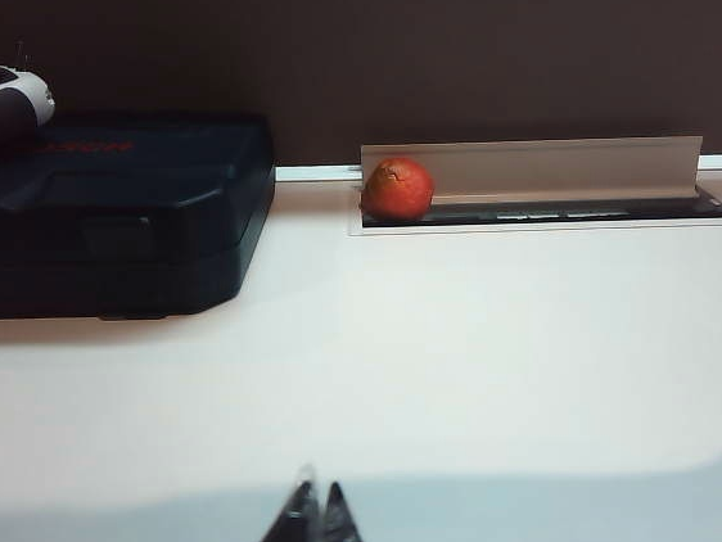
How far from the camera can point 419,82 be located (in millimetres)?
629

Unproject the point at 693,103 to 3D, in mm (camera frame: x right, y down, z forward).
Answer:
(365, -185, 637)

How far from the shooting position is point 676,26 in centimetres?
59.7

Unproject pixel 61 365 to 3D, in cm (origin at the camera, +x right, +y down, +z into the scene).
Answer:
(-19.8, 6.2, 39.2)

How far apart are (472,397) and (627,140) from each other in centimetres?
41.5

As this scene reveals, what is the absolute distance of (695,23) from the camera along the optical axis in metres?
0.596

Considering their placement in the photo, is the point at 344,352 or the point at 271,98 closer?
the point at 344,352

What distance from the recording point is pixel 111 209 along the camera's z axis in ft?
1.318

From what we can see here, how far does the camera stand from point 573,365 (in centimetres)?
37.1

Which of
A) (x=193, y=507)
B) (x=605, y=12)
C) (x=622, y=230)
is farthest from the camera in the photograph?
(x=605, y=12)

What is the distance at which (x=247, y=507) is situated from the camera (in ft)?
0.932

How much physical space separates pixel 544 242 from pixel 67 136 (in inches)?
17.75

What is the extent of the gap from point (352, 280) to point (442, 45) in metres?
0.292

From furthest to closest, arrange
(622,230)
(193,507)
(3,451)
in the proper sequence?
(622,230) > (3,451) > (193,507)

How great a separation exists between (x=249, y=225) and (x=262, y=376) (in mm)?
164

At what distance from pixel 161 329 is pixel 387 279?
0.177 meters

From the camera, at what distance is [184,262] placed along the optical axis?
16.57 inches

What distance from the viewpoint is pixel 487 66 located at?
0.619 meters

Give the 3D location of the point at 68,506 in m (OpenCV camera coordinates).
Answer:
(-0.143, 0.115, 0.290)

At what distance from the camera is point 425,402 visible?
1.134 ft

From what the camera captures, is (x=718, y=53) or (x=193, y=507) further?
(x=718, y=53)

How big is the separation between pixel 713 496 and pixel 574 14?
487 mm

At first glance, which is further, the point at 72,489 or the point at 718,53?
the point at 718,53
